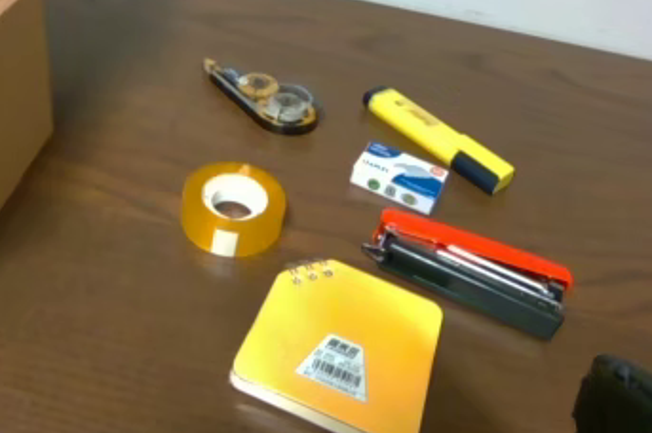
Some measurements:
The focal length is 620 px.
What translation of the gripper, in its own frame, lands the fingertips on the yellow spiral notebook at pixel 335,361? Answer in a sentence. It's 0.027 m right, 0.109 m down and 0.137 m forward.
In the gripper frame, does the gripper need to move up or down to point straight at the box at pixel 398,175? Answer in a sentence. In the end effector's frame, the vertical direction toward the box at pixel 398,175 is down.
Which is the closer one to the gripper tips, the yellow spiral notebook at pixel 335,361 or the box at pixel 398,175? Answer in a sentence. I'd say the yellow spiral notebook.
